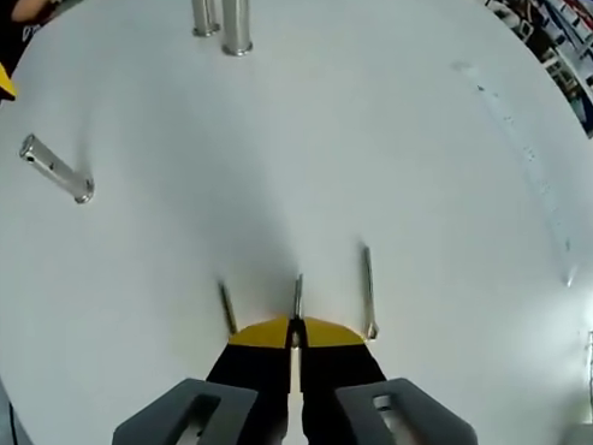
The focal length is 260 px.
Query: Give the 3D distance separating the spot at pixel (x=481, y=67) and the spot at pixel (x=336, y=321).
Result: 14.3 inches.
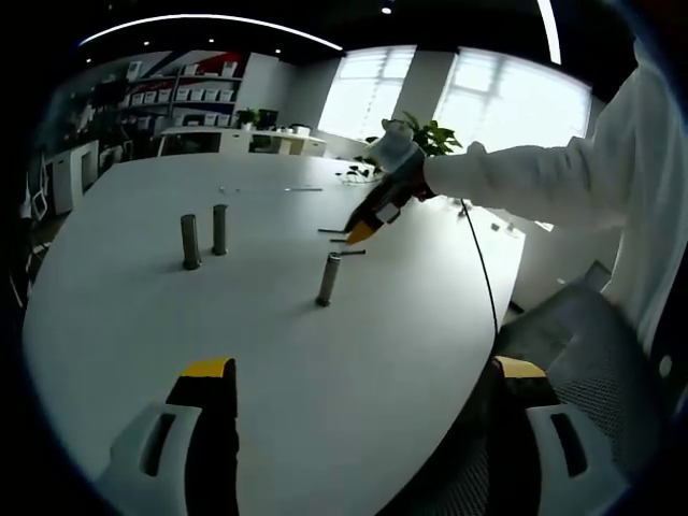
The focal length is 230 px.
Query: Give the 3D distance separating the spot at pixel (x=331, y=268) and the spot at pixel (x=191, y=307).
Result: 6.0 inches.
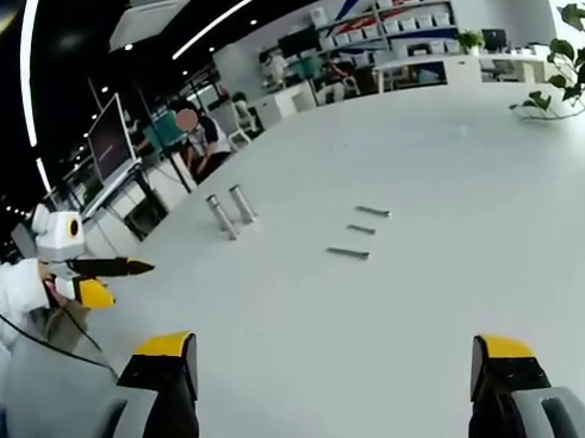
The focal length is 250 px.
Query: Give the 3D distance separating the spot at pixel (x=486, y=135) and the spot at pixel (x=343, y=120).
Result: 17.9 inches.
